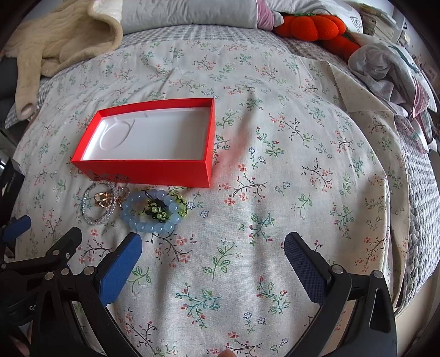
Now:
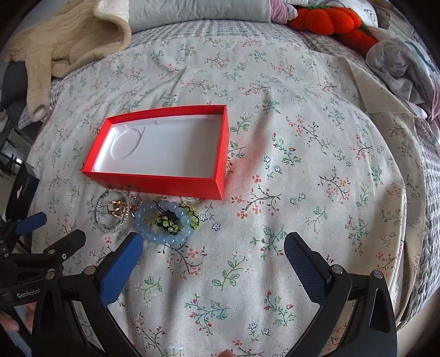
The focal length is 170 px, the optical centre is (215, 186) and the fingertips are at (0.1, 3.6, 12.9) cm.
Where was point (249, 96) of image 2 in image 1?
[234, 95]
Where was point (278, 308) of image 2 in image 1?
[272, 295]
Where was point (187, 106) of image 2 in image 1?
[177, 99]
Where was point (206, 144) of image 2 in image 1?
[195, 133]
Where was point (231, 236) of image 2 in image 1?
[220, 222]
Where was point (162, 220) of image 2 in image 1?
[151, 207]
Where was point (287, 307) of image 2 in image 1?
[281, 293]
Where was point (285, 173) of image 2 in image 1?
[269, 163]
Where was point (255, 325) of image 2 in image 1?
[250, 315]
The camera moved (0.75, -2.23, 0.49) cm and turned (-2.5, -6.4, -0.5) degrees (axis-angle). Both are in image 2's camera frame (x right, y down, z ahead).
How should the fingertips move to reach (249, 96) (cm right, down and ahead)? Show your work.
In image 1: (234, 95)
Lens distortion: too large to triangulate
Estimated depth ≈ 25.4 cm
Right of the camera ≈ 5.8 cm
Down from the camera ≈ -15.2 cm
From the fingertips = (right, down, depth) - fingertips = (5.8, -15.2, 25.4) - (0.1, 3.6, 12.9) = (5.7, -18.8, 12.5) cm
Would the fingertips close on that exact spot? no
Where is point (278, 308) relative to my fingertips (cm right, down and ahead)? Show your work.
In image 1: (272, 295)
Lens distortion: too large to triangulate
Estimated depth ≈ 14.0 cm
Right of the camera ≈ 6.9 cm
Down from the camera ≈ 13.4 cm
From the fingertips = (right, down, depth) - fingertips = (6.9, 13.4, 14.0) - (0.1, 3.6, 12.9) = (6.8, 9.8, 1.1) cm
Would the fingertips close on that exact spot? no
